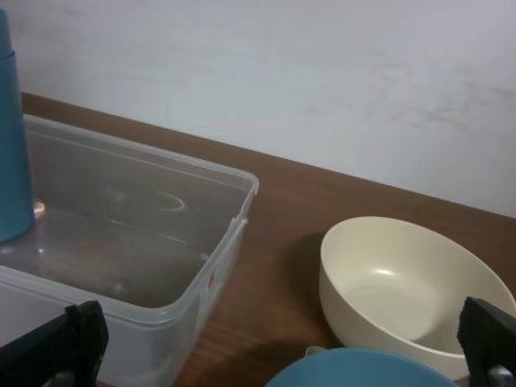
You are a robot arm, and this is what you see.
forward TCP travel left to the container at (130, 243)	23.9 cm
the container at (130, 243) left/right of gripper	left
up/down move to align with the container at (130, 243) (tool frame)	13.1 cm down
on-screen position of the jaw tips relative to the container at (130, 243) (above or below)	below
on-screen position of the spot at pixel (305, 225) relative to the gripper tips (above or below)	above
